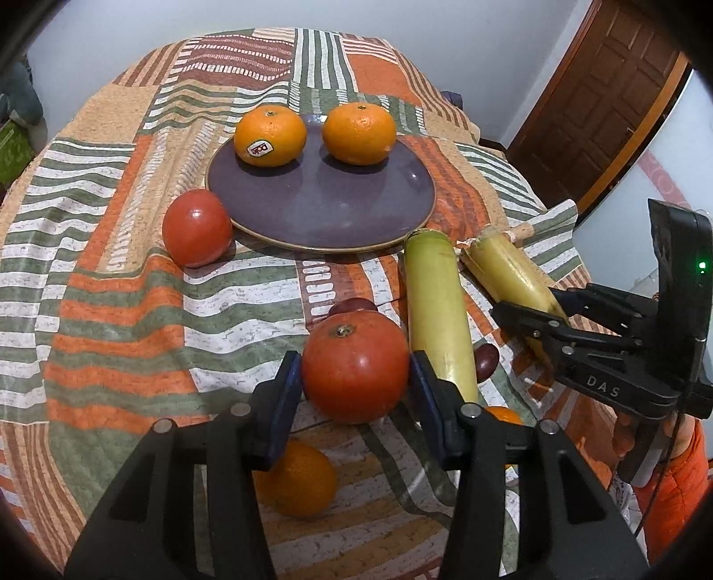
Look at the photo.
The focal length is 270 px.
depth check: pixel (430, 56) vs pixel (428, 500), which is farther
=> pixel (430, 56)
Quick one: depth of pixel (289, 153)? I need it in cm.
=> 20.0cm
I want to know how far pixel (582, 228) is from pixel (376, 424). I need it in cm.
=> 135.7cm
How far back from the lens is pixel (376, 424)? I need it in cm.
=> 12.3cm
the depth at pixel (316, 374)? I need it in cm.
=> 10.2cm
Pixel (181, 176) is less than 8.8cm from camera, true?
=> nope
